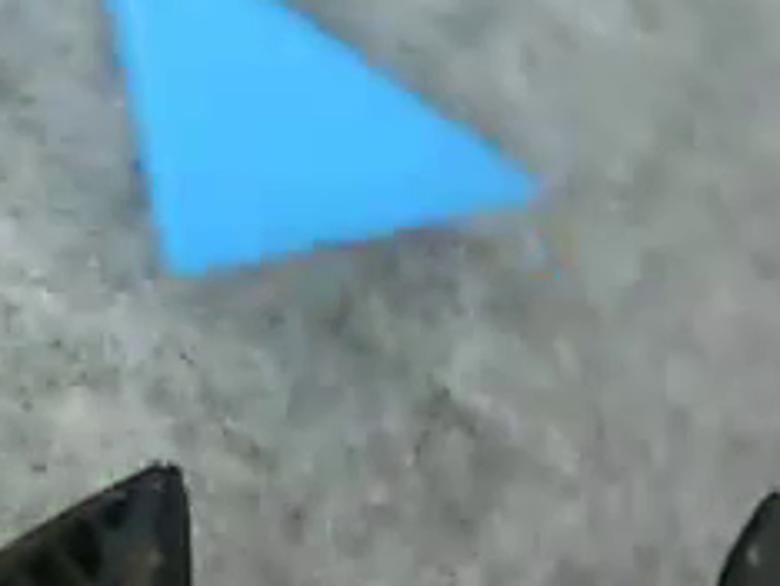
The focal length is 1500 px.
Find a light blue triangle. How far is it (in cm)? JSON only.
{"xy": [261, 118], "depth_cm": 12.9}
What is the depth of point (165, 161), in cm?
12.9
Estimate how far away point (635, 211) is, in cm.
14.9
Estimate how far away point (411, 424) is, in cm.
15.1
